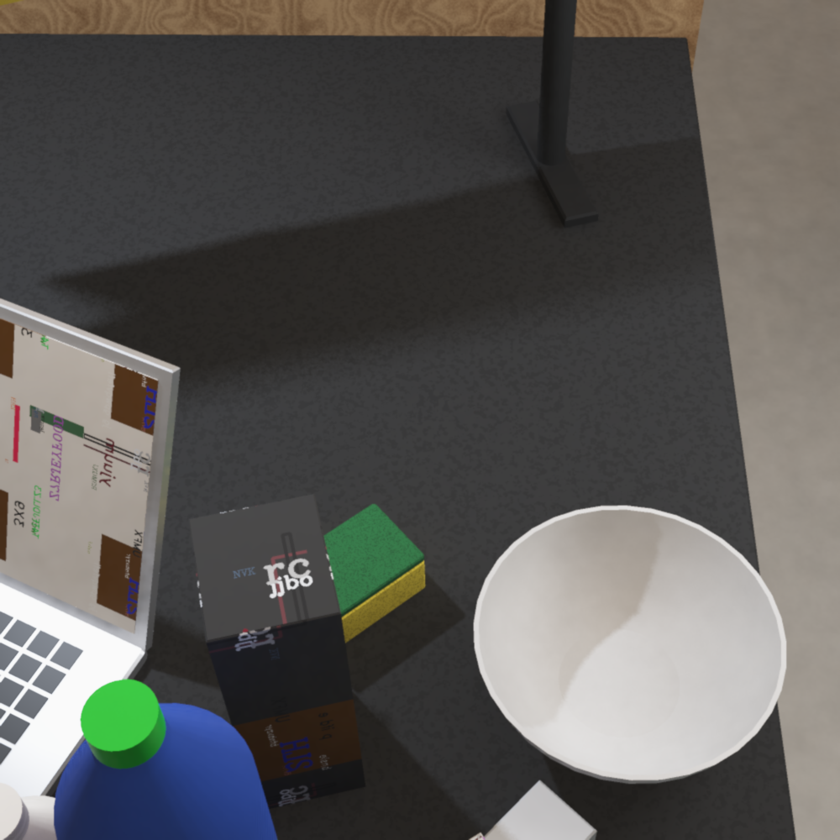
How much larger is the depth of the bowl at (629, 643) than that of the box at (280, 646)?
0.206 metres

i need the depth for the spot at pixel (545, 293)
1.067 metres

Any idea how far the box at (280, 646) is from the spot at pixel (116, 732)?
0.163 metres

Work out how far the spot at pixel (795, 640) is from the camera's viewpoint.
1.825 metres

